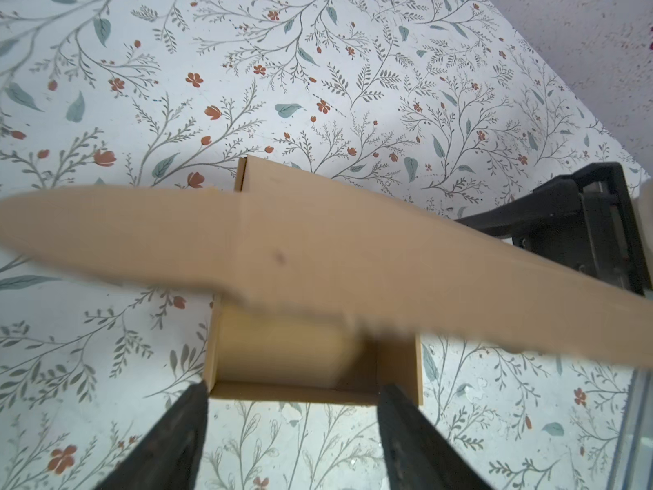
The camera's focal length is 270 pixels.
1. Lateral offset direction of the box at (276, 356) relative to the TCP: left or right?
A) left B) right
A) left
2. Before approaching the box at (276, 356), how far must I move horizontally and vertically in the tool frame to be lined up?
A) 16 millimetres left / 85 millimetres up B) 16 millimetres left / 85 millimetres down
B) 16 millimetres left / 85 millimetres down
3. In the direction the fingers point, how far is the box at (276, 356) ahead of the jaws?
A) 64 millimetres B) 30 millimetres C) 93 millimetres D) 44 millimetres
C) 93 millimetres
